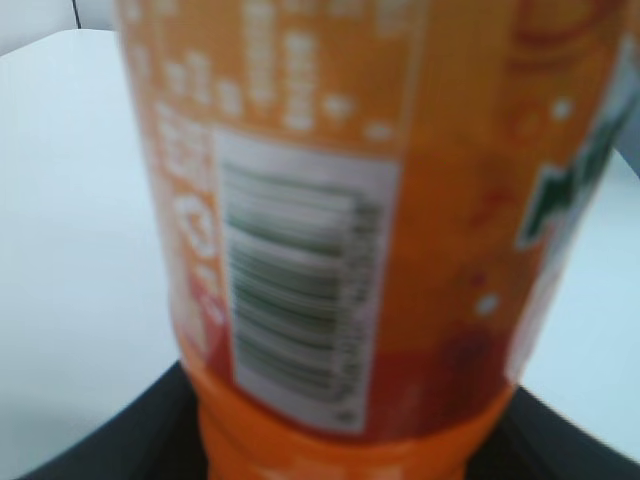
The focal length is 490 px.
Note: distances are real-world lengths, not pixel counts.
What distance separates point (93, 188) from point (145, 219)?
4.6cm

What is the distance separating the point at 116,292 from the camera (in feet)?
0.808

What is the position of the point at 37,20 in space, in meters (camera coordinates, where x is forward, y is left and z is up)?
(0.546, 0.315, 0.227)

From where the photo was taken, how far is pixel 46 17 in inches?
21.84

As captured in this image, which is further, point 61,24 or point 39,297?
point 61,24

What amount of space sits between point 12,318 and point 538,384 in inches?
9.21

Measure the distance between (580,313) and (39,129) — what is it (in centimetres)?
36.8

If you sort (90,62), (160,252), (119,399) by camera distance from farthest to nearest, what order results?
(90,62) → (160,252) → (119,399)

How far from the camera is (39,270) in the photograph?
0.252 m

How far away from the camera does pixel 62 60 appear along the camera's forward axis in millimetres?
458

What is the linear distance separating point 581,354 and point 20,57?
0.503 m

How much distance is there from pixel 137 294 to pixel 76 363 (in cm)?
4.4

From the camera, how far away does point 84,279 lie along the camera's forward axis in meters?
0.250

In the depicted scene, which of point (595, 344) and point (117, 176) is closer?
point (595, 344)

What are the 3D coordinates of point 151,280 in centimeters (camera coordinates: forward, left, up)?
(25.5, 8.9, -2.8)

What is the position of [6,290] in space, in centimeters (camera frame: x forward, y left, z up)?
(23.9, 15.3, -3.1)

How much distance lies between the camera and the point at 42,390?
0.201 meters

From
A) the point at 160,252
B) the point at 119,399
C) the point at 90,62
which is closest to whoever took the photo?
the point at 119,399

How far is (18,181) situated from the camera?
30.6 centimetres

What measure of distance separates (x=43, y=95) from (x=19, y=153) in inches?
3.62

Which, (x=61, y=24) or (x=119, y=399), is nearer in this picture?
(x=119, y=399)

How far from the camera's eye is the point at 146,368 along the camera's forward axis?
0.697 ft

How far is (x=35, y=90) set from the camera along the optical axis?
404mm
